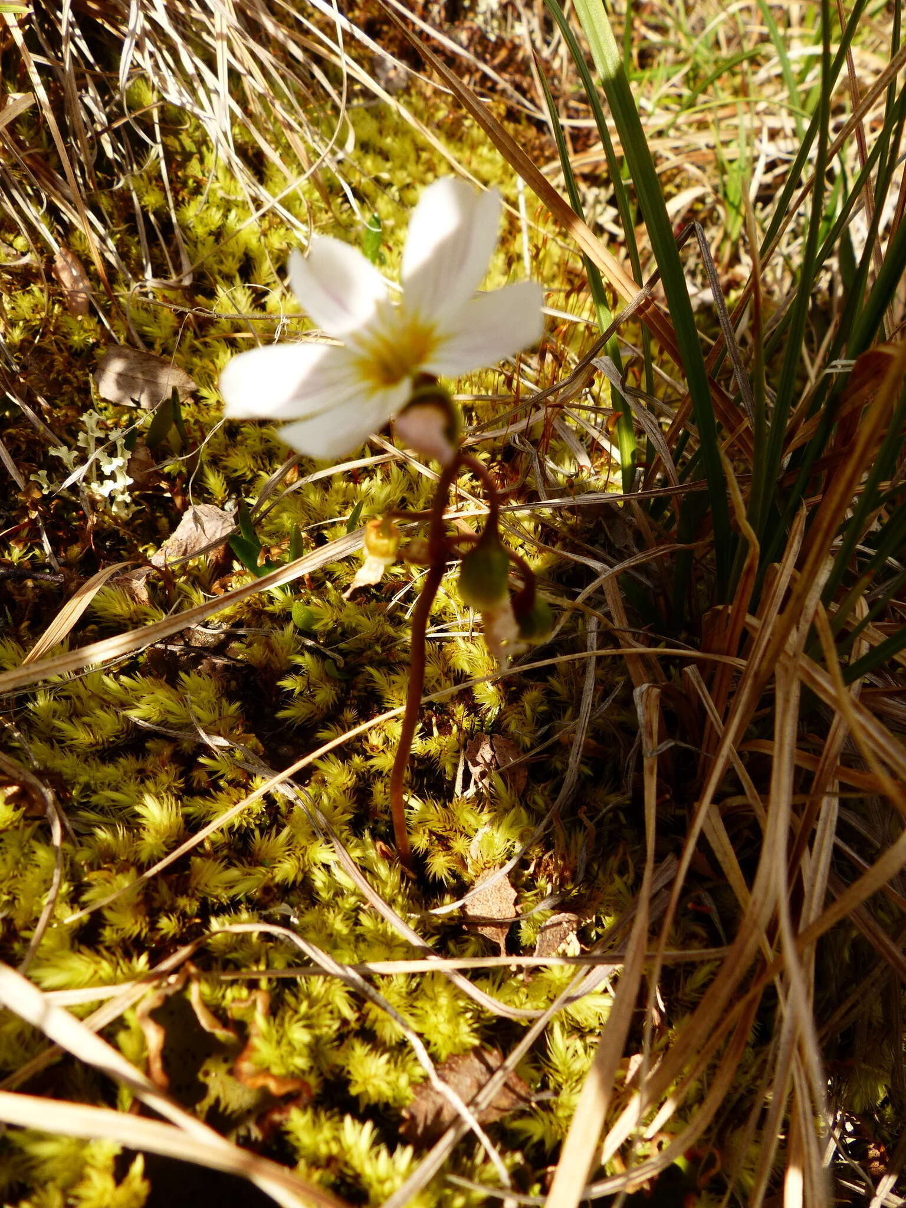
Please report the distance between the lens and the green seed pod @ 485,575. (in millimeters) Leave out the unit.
59
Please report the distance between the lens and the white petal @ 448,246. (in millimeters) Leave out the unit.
57
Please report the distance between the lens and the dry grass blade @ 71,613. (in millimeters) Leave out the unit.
83
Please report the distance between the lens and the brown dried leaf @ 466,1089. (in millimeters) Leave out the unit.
71
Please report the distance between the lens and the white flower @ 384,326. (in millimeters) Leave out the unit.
59
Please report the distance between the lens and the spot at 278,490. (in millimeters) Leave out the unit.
101
